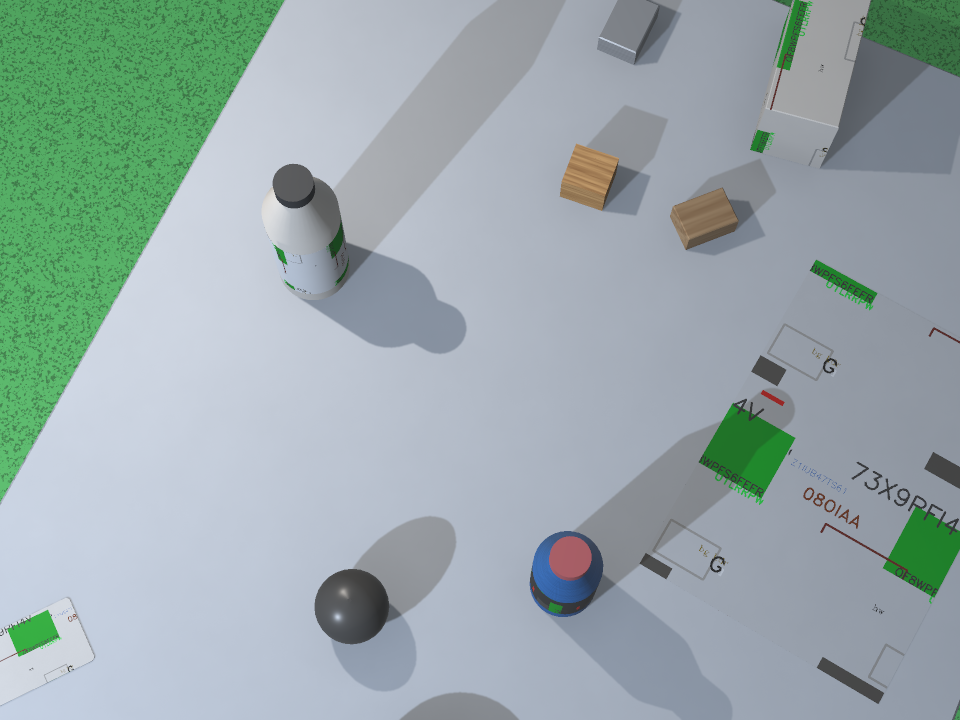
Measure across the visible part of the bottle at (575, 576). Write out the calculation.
Real span ≈ 5.0 cm
Endpoints: (533, 563), (598, 584)
Apparent span = sqrt((598 - 533)^2 + (584 - 563)^2) = 68 px
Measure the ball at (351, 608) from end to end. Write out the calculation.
Real span ≈ 5.5 cm
Endpoints: (351, 569), (351, 643)
Apparent span = 643 - 569 = 74 px
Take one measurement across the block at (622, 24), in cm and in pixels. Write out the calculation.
Real span ≈ 3.6 cm
Endpoints: (609, 18), (647, 36)
Apparent span = sqrt((647 - 609)^2 + (36 - 18)^2) = 42 px
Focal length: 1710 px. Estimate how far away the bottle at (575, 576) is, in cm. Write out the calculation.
Depth = focal length * real span / apparent span = 1710 * 5.0 / 68 = 125.7 cm
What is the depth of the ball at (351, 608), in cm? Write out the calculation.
Depth = focal length * real span / apparent span = 1710 * 5.5 / 74 = 127.1 cm
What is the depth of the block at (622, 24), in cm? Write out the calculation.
Depth = focal length * real span / apparent span = 1710 * 3.6 / 42 = 146.6 cm
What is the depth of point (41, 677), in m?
1.31
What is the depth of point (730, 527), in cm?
134.5
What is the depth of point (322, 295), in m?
1.39
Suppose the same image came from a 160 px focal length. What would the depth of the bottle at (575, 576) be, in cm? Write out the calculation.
Depth = focal length * real span / apparent span = 160 * 5.0 / 68 = 11.8 cm
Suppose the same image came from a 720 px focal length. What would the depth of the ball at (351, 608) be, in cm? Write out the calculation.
Depth = focal length * real span / apparent span = 720 * 5.5 / 74 = 53.5 cm
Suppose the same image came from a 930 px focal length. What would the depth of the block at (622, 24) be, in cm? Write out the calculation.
Depth = focal length * real span / apparent span = 930 * 3.6 / 42 = 79.7 cm
